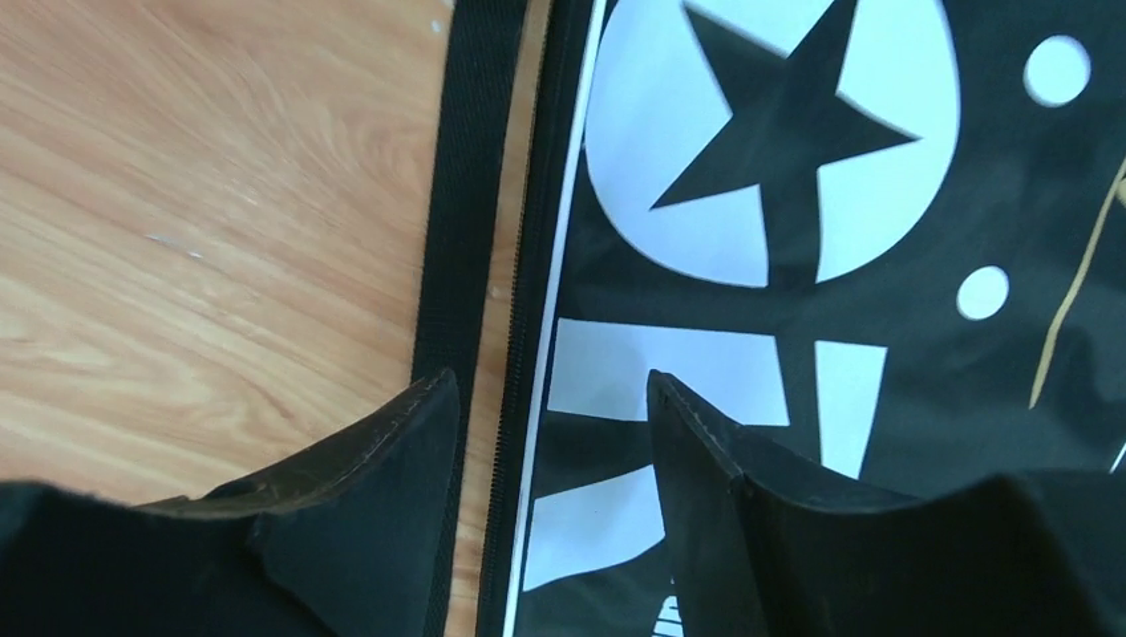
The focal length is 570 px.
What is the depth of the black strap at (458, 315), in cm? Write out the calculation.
Real size ~ 1.9 cm
Endpoints: (418, 310), (483, 319)
Size in the image = sqrt((483 - 418)**2 + (319 - 310)**2) = 66 px
Depth = focal length * real size / size in the image = 570 * 1.9 / 66 = 16.4 cm
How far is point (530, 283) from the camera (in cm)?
15.9
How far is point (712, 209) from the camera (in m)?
0.154
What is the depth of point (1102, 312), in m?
0.173
